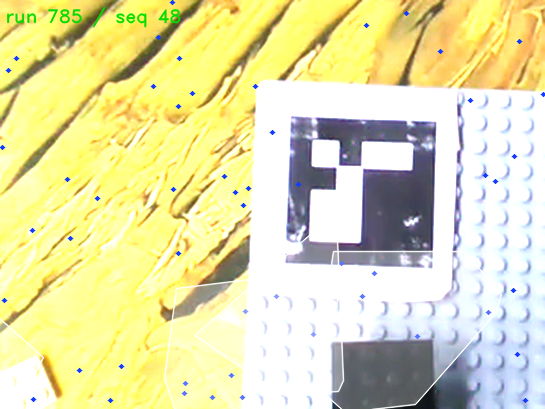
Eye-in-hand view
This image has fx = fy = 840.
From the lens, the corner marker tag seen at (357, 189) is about 11.1 inches away.
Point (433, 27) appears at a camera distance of 11.2 inches.
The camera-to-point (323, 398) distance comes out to 11.1 inches.
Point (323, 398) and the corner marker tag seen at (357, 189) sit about 2.8 inches from each other.
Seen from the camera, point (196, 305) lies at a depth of 11.4 inches.
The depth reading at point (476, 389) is 10.9 inches.
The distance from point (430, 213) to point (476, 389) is 2.4 inches.
